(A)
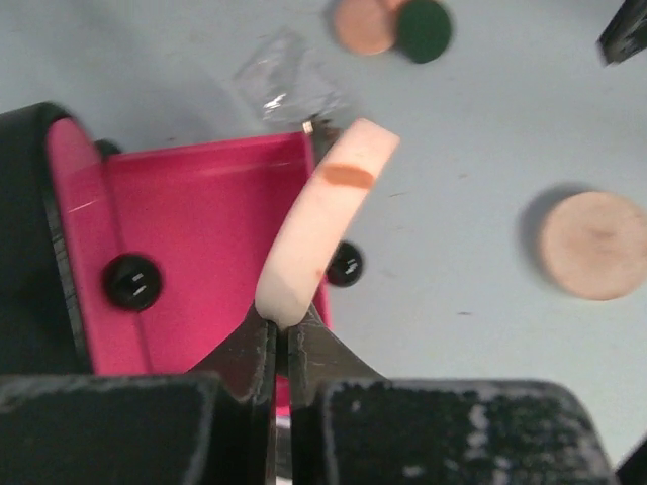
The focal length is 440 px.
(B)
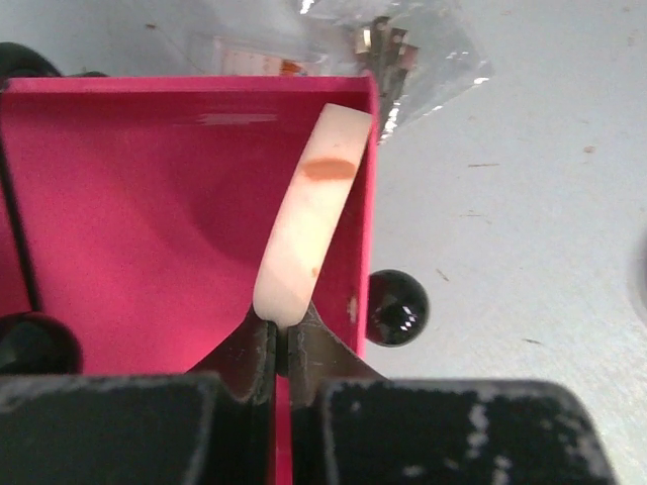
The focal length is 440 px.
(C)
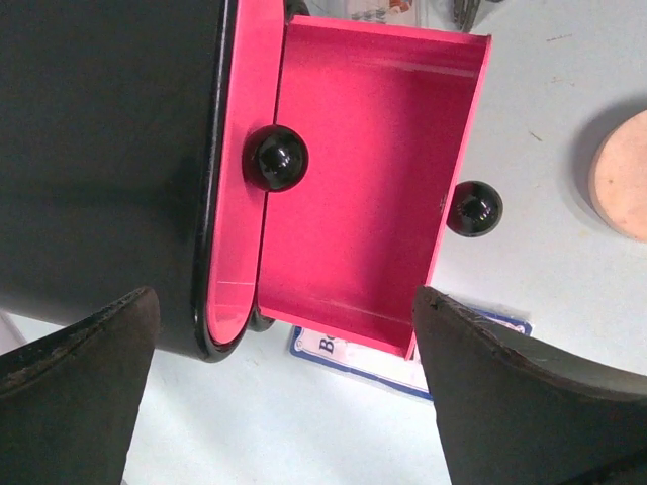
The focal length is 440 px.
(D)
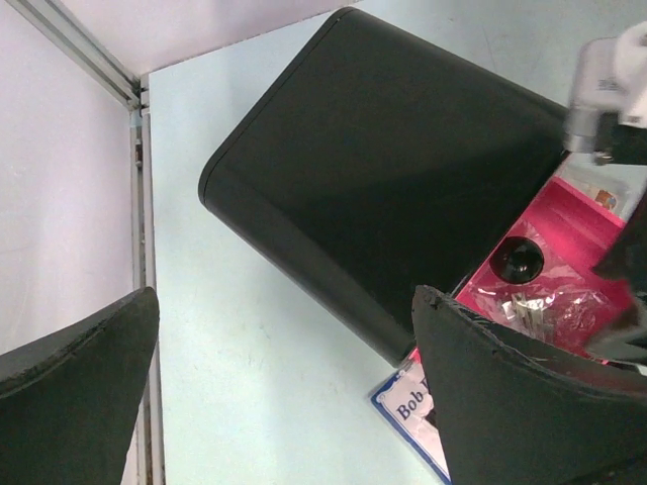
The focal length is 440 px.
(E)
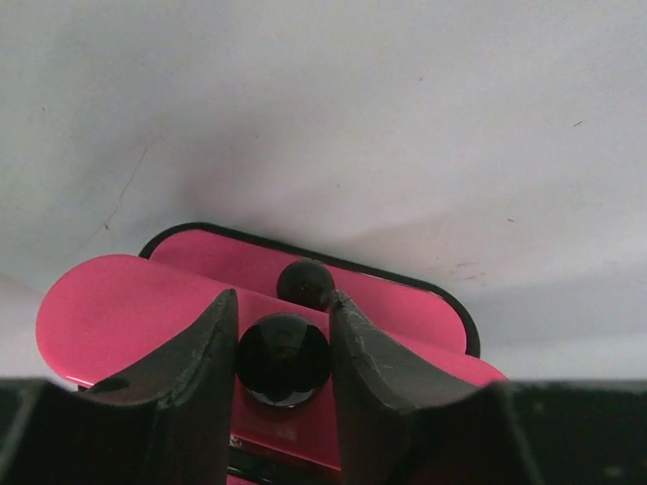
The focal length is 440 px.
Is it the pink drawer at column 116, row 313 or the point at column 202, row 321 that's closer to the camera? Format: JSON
{"result": "point at column 202, row 321"}
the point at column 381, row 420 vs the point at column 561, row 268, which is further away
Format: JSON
{"result": "point at column 561, row 268"}
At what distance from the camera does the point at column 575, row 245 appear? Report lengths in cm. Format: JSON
{"result_cm": 20.7}
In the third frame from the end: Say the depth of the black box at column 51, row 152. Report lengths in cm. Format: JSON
{"result_cm": 19.0}
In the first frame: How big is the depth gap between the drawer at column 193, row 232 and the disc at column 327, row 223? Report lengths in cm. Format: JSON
{"result_cm": 18.7}
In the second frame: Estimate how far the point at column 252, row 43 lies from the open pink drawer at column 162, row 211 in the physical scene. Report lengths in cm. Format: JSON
{"result_cm": 11.4}
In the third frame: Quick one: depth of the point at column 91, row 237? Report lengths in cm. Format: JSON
{"result_cm": 18.8}
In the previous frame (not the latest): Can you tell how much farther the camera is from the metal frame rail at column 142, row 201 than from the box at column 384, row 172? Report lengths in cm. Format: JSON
{"result_cm": 29.3}
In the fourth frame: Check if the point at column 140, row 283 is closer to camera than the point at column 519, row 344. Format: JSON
{"result": false}
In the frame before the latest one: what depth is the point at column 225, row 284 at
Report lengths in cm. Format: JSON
{"result_cm": 48.2}
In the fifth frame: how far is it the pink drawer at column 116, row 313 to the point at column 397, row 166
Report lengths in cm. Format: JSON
{"result_cm": 12.7}
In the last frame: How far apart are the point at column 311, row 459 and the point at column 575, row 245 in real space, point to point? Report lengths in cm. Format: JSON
{"result_cm": 15.3}
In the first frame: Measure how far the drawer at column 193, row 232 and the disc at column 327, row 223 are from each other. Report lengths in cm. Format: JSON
{"result_cm": 20.8}
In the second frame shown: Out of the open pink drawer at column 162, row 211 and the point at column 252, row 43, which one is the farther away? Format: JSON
{"result": "point at column 252, row 43"}
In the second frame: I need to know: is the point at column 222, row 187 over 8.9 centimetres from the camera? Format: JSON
{"result": true}
